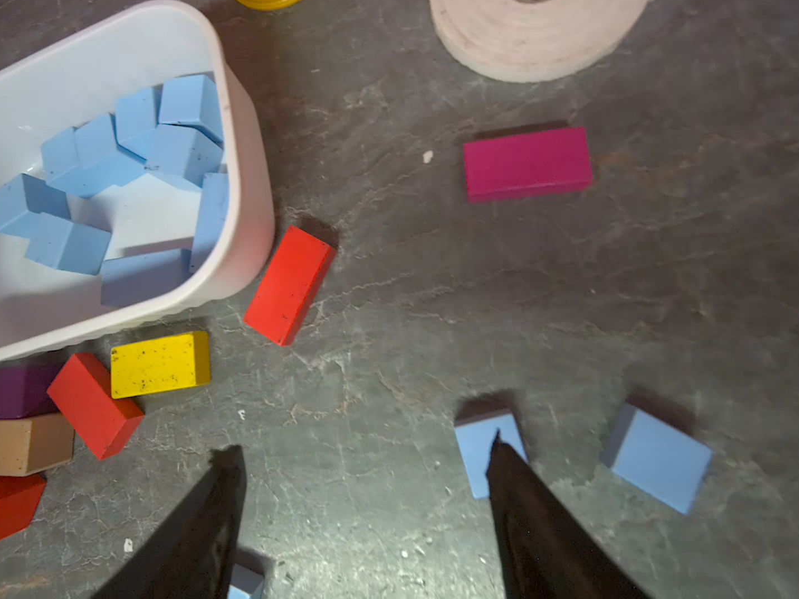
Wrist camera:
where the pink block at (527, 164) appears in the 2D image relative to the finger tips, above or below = above
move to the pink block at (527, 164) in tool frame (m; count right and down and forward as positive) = [0.084, -0.041, 0.133]
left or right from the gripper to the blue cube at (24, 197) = left
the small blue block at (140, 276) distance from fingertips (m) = 0.204
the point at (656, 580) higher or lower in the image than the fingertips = lower
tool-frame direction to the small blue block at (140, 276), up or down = down
